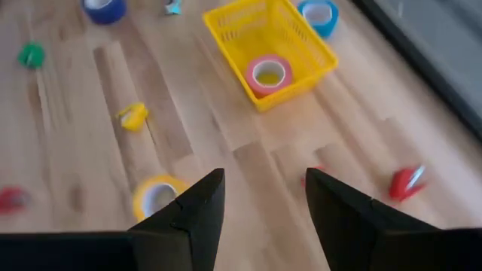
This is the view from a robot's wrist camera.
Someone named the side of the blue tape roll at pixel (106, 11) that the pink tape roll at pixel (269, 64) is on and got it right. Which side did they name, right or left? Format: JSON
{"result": "right"}
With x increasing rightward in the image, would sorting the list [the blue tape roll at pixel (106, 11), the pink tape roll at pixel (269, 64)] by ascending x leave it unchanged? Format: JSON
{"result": "yes"}
